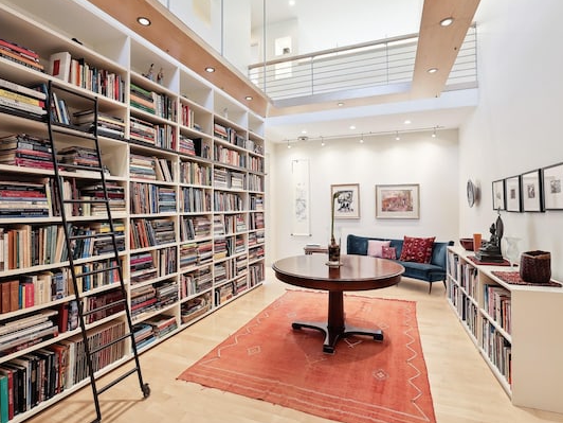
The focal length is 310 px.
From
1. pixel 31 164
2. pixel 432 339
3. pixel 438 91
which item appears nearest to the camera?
pixel 31 164

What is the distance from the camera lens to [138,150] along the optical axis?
295 cm

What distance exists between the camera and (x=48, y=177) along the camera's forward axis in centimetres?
212

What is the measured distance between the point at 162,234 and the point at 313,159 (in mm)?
4388

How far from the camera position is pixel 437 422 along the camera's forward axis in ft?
6.18

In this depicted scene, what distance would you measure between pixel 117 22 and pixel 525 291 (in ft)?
11.9

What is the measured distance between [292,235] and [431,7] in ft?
16.6

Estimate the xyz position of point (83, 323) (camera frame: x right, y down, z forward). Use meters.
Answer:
(-1.23, 0.70, 1.88)

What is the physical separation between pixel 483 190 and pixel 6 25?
515 cm

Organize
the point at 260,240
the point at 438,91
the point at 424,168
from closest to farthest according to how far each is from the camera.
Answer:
1. the point at 438,91
2. the point at 260,240
3. the point at 424,168

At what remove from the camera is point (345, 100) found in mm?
4512

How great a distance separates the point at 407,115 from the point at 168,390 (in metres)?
4.82

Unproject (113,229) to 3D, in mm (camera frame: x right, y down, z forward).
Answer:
(-1298, 139, 2355)

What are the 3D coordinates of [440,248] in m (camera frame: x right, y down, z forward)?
(2.57, 0.60, 5.13)

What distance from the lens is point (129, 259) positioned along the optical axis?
2597 millimetres

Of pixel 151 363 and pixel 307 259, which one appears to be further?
pixel 307 259

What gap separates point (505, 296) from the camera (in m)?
2.40

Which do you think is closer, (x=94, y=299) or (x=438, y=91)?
(x=94, y=299)

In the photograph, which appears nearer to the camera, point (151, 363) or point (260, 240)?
point (151, 363)

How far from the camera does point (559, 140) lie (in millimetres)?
2353

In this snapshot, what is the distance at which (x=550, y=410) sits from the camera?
6.56 ft

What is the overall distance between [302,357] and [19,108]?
2.71 m

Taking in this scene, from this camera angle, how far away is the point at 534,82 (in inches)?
106
